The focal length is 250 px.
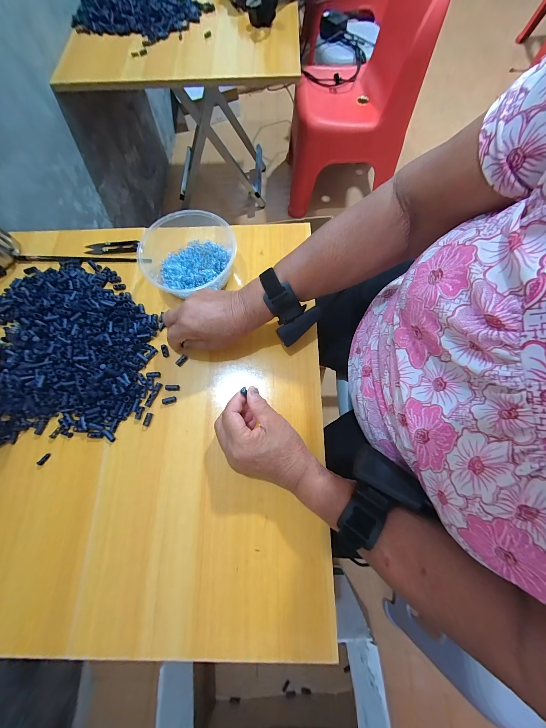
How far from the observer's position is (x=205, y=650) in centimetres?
27.4

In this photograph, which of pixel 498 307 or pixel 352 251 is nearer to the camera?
pixel 498 307

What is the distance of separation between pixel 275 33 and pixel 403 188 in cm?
78.0

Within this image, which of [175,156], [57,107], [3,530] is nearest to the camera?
[3,530]

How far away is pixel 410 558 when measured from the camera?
0.726ft

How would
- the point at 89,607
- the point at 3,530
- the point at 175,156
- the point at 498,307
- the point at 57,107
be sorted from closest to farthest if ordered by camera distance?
the point at 498,307 → the point at 89,607 → the point at 3,530 → the point at 57,107 → the point at 175,156

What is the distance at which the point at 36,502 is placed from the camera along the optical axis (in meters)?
0.334

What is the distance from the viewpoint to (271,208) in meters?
1.113

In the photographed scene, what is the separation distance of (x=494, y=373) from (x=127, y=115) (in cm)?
131.6

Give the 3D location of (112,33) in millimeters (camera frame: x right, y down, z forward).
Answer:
(-410, -842, 641)

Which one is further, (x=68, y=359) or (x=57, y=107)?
(x=57, y=107)

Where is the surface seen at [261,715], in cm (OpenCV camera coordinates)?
(-2.8, 82.8, 59.2)

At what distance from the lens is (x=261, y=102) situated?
46.72 inches

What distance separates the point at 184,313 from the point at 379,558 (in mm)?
324

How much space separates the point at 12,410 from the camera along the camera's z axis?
1.155 feet

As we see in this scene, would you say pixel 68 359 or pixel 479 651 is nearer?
pixel 479 651

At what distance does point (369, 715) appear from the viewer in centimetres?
45.3

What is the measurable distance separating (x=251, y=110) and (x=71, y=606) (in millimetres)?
1754

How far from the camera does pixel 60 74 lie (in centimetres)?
58.9

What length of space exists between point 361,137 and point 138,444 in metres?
1.086

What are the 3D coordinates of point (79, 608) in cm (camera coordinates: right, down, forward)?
(-22.6, 28.5, 29.3)

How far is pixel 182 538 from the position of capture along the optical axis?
0.311 m

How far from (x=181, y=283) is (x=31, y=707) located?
1001 millimetres
